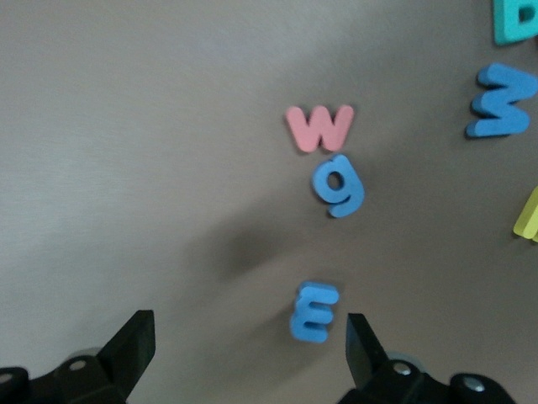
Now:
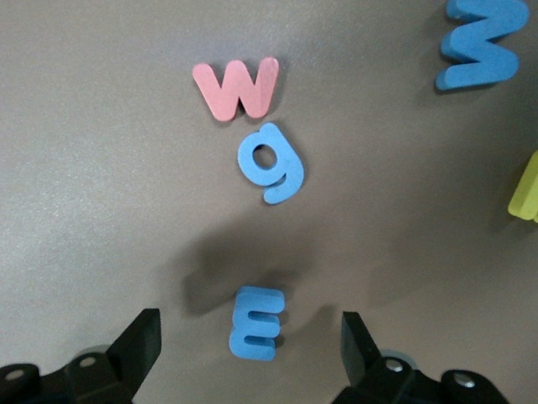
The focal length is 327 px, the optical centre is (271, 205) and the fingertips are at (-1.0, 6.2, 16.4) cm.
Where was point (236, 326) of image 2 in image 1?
[297, 314]
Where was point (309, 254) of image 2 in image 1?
[360, 258]
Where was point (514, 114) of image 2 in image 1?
[522, 158]
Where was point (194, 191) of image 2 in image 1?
[273, 203]
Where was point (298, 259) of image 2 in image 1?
[351, 262]
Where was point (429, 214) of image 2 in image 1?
[454, 231]
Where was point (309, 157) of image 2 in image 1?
[369, 183]
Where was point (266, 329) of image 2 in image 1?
[321, 317]
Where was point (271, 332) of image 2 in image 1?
[325, 320]
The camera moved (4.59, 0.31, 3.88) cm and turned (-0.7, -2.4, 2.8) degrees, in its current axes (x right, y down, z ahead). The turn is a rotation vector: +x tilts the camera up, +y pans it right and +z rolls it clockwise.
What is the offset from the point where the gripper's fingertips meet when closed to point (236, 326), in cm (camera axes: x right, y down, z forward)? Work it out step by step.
Match in image 1: (297, 314)
Lens distortion: small
Corrected for the turn = (297, 314) rotated by (0.7, 2.4, -2.8) degrees = (316, 308)
Shift in x = 316 - 236 = 80 px
Pixels from centre = 316 - 271 = 45 px
Depth = (focal length × move right - pixels from centre × move ahead) / shift = (327 × 4.59 - 45 × 3.88) / 80 = (1500.93 - 174.6) / 80 = 1326.33 / 80 = 16.6 cm
Right of the camera = (x - centre x) × depth / focal length = (236 - 271) × 16.6 / 327 = -1.8 cm
Down from the camera = (y - centre y) × depth / focal length = (326 - 205) × 16.6 / 327 = 6.1 cm
Offset = (right, down, depth) - fingertips = (-1.8, 6.1, 16.6) - (-1.0, 6.2, 16.4) = (-0.8, -0.1, 0.2) cm
Would the fingertips close on that exact spot? yes
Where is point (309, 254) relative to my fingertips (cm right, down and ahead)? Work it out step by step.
Match in image 1: (360, 258)
Lens distortion: small
Corrected for the turn = (360, 258) rotated by (0.7, 2.4, -2.8) degrees = (377, 250)
Shift in x = 377 - 309 = 68 px
Pixels from centre = 377 - 271 = 106 px
Depth = (focal length × move right - pixels from centre × move ahead) / shift = (327 × 4.59 - 106 × 3.88) / 68 = (1500.93 - 411.28) / 68 = 1089.65 / 68 = 16.0 cm
Right of the camera = (x - centre x) × depth / focal length = (309 - 271) × 16.0 / 327 = 1.9 cm
Down from the camera = (y - centre y) × depth / focal length = (254 - 205) × 16.0 / 327 = 2.4 cm
Offset = (right, down, depth) - fingertips = (1.9, 2.4, 16.0) - (-1.0, 6.2, 16.4) = (2.9, -3.8, -0.4) cm
Would the fingertips close on that exact spot? no
